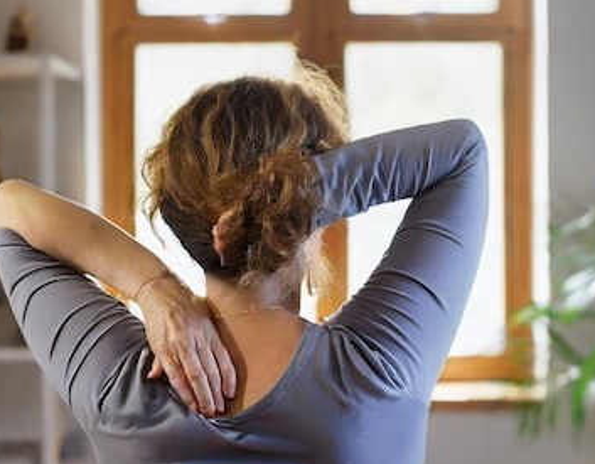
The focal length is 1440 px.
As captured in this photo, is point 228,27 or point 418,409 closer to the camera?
point 418,409

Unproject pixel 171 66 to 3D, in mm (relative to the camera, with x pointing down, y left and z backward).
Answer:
(-486, 372, -4250)

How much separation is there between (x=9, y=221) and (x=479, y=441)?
2389mm

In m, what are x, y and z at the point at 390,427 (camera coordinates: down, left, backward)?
(0.21, -0.10, -1.56)

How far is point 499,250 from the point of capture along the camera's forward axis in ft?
13.9

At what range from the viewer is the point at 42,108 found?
145 inches

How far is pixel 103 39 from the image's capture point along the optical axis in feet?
13.9

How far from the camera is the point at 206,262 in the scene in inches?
63.6

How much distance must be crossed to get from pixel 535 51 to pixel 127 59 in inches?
46.9

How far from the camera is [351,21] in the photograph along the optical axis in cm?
422

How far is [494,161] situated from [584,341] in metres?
0.61

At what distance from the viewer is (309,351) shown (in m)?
1.53

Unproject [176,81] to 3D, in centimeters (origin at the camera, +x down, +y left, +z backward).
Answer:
(-44, 36, -426)

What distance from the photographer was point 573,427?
3.94m

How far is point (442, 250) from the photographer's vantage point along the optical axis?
1.65m

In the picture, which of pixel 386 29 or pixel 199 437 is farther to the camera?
pixel 386 29

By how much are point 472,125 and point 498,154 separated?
2.46 metres

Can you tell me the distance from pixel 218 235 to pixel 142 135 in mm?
2728

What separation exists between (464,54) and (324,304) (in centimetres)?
191

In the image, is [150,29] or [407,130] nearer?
[407,130]

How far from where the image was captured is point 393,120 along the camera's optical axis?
4223 millimetres
